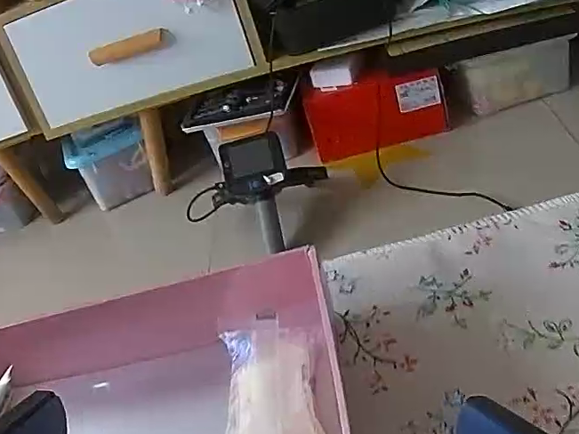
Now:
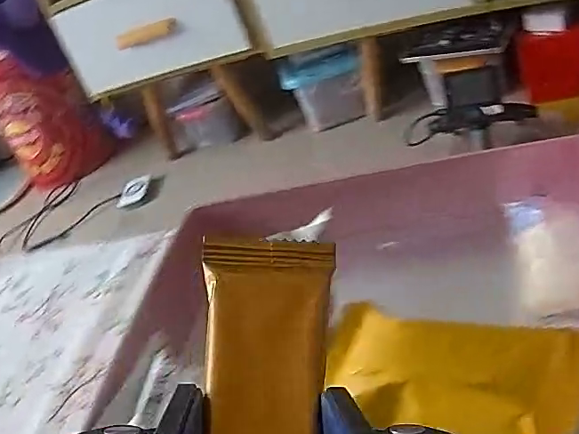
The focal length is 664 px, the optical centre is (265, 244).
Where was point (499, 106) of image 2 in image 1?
[282, 173]
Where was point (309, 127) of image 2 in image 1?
[97, 206]
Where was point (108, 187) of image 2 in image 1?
out of view
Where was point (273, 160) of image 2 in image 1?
[62, 244]
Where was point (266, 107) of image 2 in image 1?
[55, 187]
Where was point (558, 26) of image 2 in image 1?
[347, 80]
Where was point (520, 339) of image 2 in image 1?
out of view
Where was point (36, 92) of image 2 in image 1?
out of view
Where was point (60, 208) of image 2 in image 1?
out of view
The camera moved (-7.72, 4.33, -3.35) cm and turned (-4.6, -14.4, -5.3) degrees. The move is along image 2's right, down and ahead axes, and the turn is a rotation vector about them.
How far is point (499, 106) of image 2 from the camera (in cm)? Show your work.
In image 1: (282, 173)
Lens distortion: too large to triangulate
Estimated depth ≈ 89.4 cm
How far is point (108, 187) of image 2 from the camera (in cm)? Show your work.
In image 1: out of view, so can't triangulate
Estimated depth ≈ 141.7 cm
